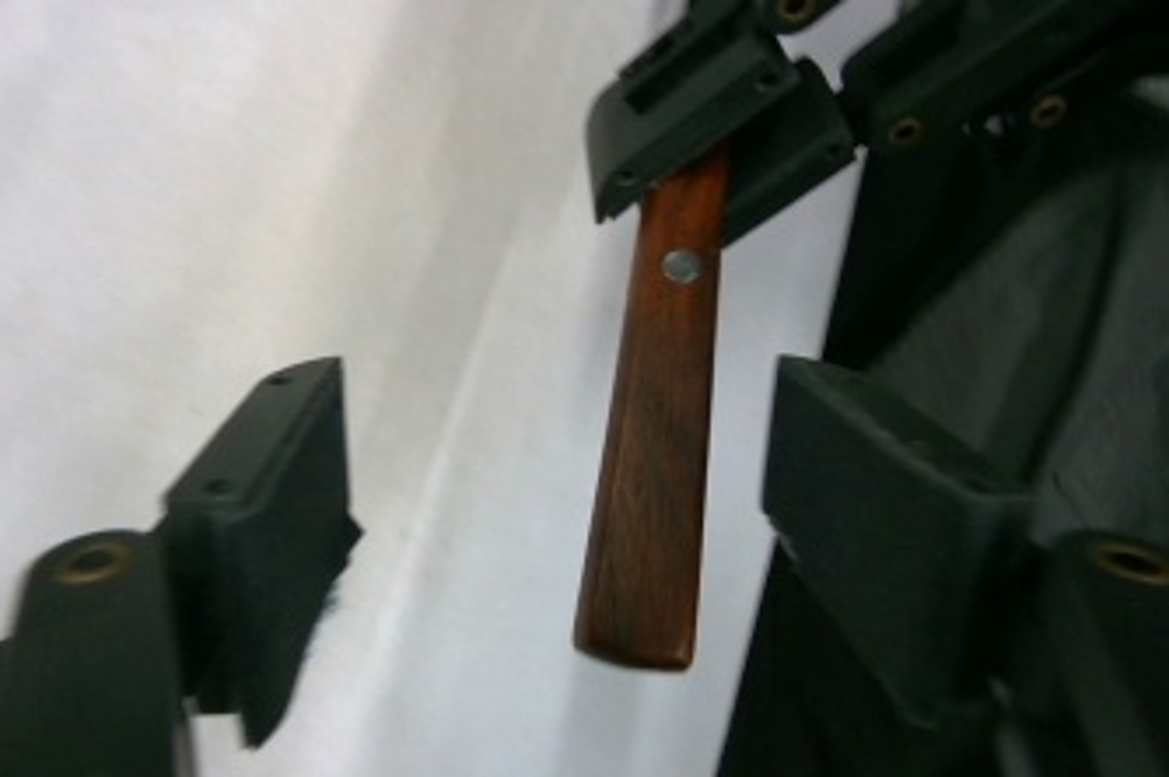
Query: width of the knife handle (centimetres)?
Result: 1.4 cm
